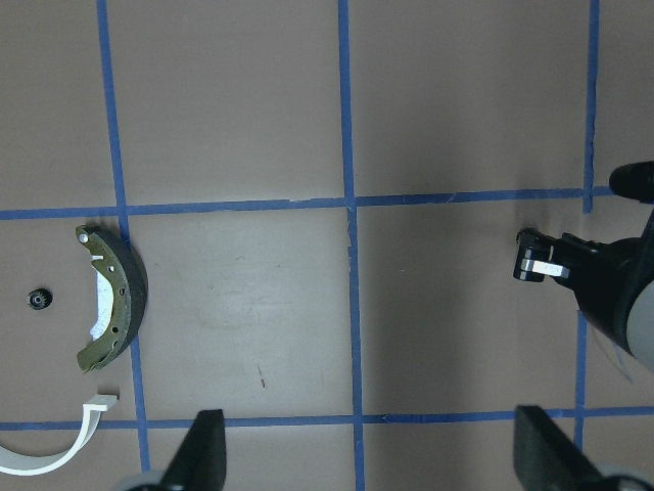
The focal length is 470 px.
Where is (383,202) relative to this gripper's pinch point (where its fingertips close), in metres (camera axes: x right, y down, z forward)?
(0.043, -0.104, 0.328)

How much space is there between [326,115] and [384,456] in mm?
374

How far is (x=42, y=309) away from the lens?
20.20 inches

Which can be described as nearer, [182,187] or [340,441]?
[182,187]

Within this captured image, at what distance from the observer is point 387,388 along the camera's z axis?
51.6 centimetres

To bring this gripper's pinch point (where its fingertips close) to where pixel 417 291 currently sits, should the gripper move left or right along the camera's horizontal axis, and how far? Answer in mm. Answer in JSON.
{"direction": "right", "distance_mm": 80}

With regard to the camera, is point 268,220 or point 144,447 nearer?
point 268,220

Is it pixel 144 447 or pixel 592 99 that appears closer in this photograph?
pixel 592 99

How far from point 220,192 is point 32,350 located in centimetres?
27.5

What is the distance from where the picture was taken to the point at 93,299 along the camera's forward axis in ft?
1.674

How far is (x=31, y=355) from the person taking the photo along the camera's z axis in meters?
0.521

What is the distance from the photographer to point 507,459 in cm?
52.3

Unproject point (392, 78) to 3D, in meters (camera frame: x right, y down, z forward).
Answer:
(0.063, -0.168, 0.471)

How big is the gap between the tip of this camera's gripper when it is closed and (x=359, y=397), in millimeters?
374

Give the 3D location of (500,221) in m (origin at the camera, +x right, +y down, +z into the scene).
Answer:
(0.175, -0.027, 0.488)

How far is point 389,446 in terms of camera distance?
1.720 feet

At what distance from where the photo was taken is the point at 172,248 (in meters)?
0.501

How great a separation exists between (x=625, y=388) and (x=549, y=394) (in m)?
0.082

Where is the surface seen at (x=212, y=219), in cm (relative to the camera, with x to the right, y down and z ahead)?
(-12.3, -2.9, 49.6)

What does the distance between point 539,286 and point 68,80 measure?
528mm

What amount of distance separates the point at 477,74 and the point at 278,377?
0.377 m

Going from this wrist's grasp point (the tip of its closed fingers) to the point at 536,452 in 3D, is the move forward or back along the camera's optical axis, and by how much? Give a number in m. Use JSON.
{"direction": "back", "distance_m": 0.032}

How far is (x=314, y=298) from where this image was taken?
1.654ft

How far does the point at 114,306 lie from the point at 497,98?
44.3 centimetres

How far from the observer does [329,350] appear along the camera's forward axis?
1.679ft
